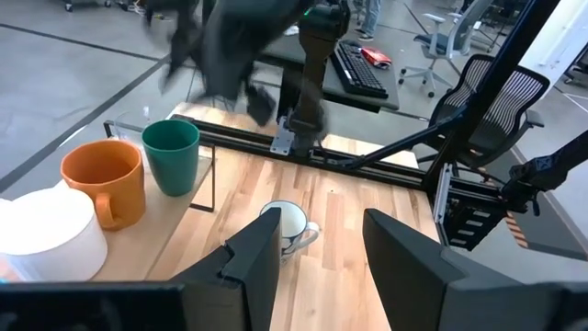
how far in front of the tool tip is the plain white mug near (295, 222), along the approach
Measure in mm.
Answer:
Projected onto the approach axis, the distance from the fingertips to the plain white mug near (295, 222) comes to 371 mm.
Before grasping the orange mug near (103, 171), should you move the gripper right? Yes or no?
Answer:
No
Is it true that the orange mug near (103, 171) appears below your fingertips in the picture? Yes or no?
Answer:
No.
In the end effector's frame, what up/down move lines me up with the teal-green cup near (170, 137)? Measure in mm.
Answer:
The TCP, moving up or down in the gripper's frame to center on the teal-green cup near (170, 137), needs to go 58 mm down.
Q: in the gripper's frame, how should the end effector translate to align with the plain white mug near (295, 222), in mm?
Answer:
For the TCP to aim directly at the plain white mug near (295, 222), the required in-plane correction is 14 mm to the left and 216 mm down.
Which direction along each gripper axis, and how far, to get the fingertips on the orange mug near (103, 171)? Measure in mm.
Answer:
Using the gripper's own axes, the move from the fingertips to the orange mug near (103, 171) is 278 mm to the left, 88 mm down and 285 mm forward.
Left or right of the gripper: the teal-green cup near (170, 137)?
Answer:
Measured against the claw, the teal-green cup near (170, 137) lies left.
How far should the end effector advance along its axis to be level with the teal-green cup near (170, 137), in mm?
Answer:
The axial distance from the jaws to the teal-green cup near (170, 137) is 358 mm.
